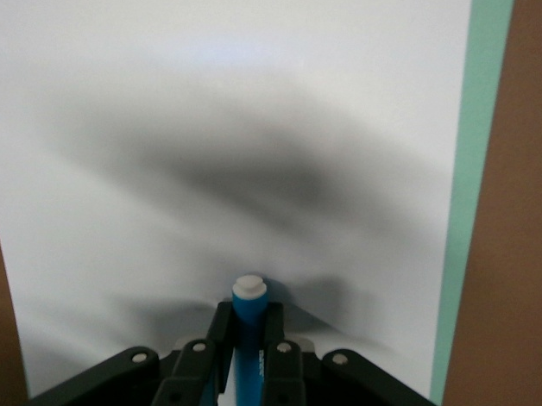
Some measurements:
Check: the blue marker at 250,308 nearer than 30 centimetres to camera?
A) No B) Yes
B)
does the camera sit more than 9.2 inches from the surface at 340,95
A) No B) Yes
A)
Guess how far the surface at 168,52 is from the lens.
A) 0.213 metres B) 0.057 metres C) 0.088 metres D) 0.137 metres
D)
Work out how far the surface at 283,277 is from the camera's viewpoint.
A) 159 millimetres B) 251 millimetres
A)
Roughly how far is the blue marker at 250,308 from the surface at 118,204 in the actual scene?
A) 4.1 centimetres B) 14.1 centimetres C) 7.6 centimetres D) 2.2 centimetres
C)
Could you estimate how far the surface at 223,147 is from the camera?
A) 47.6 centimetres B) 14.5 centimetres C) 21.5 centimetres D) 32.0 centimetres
B)
